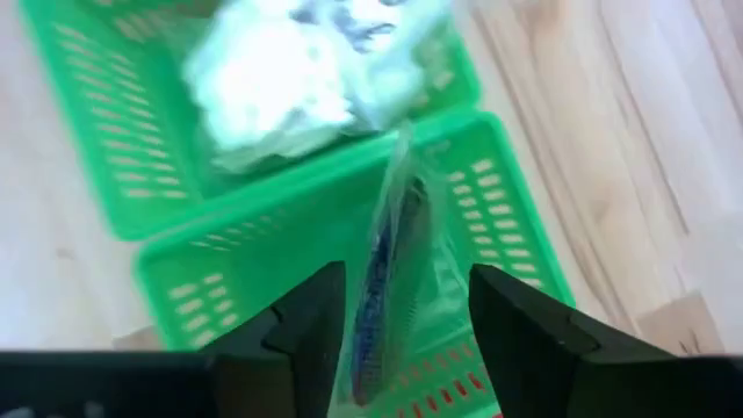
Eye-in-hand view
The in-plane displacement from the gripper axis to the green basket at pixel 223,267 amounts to 85 mm to the left and 37 mm down.
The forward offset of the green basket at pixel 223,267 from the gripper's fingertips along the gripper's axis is 71 mm.
